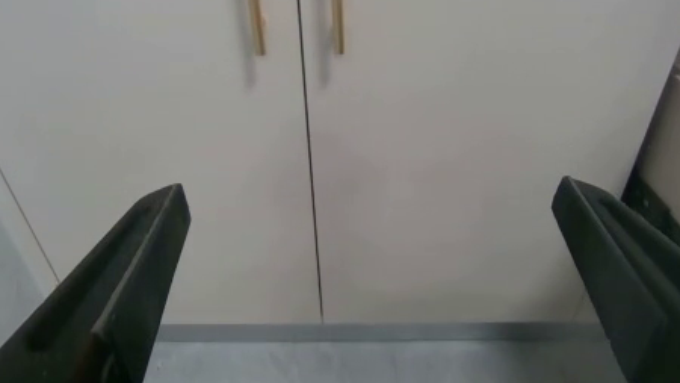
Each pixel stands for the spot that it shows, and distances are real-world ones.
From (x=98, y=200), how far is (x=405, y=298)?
1.556 ft

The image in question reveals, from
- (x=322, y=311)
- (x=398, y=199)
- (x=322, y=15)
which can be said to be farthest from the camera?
(x=322, y=311)

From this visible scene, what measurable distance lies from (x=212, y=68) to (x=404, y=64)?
21.3 cm

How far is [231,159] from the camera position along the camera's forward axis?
0.624 m

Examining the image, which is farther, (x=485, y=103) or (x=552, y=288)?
(x=552, y=288)

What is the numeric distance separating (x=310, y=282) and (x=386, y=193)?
0.657 ft

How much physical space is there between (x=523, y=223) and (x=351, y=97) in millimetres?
308

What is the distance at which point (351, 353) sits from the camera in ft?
2.956

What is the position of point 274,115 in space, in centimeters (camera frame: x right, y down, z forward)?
(-7.8, -8.9, 59.0)

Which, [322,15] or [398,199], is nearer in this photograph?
[322,15]

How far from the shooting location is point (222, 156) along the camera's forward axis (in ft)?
2.037

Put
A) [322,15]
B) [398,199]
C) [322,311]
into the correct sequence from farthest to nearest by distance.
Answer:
[322,311] > [398,199] > [322,15]

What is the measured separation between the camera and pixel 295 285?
761mm

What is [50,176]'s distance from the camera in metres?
0.629

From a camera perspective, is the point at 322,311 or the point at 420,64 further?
the point at 322,311

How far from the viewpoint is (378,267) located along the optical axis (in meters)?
0.739

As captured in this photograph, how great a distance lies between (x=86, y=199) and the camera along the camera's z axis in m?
0.651

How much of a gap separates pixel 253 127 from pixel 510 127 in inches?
12.22

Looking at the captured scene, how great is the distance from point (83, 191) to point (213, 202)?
16.9 cm

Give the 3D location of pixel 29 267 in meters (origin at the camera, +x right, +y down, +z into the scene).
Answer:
(-0.461, 0.112, 0.718)

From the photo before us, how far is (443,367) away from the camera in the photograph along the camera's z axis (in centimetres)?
87.1

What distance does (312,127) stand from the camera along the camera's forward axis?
1.973 ft

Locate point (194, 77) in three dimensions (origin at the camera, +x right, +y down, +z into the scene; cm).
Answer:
(-16.4, -12.7, 56.0)
